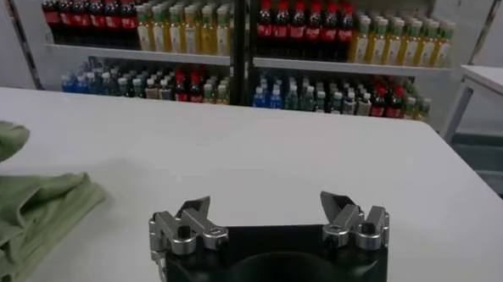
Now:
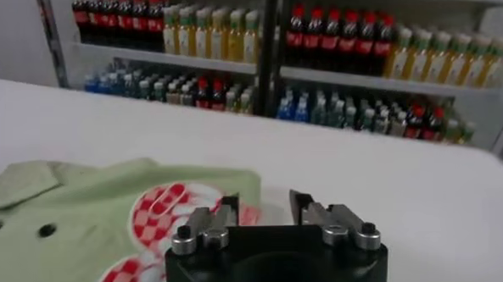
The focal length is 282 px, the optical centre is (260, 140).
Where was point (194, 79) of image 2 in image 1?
[172, 73]
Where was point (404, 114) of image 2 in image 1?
[368, 95]
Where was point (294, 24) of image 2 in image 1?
[263, 16]
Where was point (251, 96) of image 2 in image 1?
[227, 87]
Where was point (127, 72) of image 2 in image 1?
[104, 70]
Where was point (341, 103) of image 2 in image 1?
[311, 88]
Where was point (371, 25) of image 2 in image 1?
[333, 14]
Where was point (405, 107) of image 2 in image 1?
[369, 88]
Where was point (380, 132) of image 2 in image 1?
[348, 113]
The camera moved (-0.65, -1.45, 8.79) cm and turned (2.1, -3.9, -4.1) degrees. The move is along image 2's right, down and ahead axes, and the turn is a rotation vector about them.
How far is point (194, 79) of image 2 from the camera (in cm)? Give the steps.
Match in image 1: (172, 73)
Lens distortion: small
Without the rotation = (172, 73) rotated by (-2.1, 3.9, 4.1) degrees = (198, 80)
Shift in x = 198 - 194 = 4 px, too small to triangulate
Depth by eye ≈ 145.3 cm
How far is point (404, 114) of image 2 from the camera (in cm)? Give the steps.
Match in image 1: (368, 95)
Lens distortion: small
Without the rotation = (368, 95) rotated by (-2.1, 3.9, 4.1) degrees = (393, 113)
Shift in x = 393 - 404 = -11 px
Pixels from centre = 393 - 260 = 133 px
Depth = (focal length × move right - pixels from centre × move ahead) / shift = (282 × (-0.65) - 133 × 8.79) / (-11) = (-183.3 - 1169.07) / (-11) = -1352.37 / (-11) = 122.9 cm
